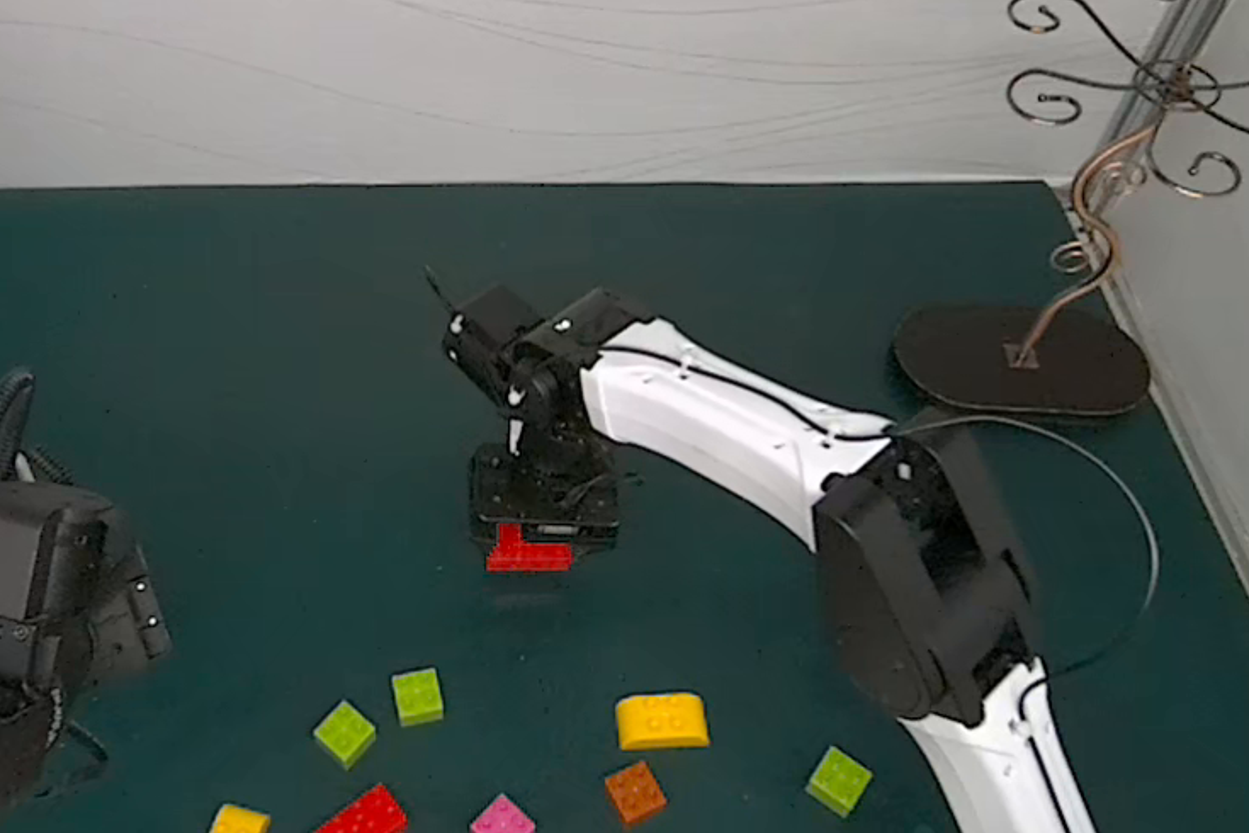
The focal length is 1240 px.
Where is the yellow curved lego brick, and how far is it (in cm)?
(644, 719), 88.7 cm
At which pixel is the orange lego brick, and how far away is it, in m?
(636, 791), 0.853 m
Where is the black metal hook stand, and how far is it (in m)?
(977, 356), 1.100 m
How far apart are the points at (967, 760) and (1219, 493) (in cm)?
63.0
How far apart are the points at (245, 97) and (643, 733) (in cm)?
67.6
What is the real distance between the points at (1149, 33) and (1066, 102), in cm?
38.8
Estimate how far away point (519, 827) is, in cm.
84.1
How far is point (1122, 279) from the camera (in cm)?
124.8
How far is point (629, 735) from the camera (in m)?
0.887
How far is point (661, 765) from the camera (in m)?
0.874
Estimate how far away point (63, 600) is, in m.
0.577
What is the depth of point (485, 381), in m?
0.836
